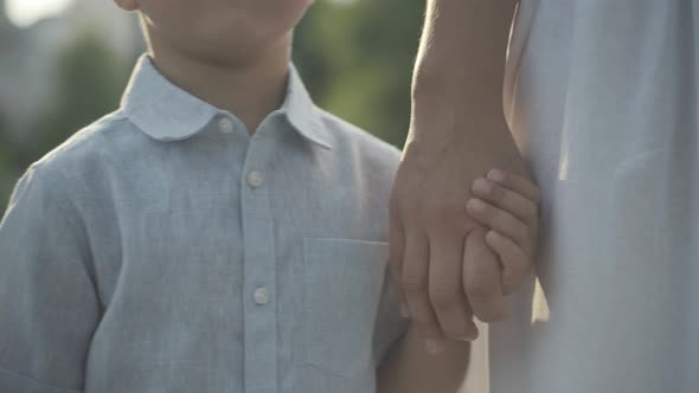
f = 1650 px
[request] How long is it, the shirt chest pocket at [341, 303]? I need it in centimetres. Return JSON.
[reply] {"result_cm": 8.8}
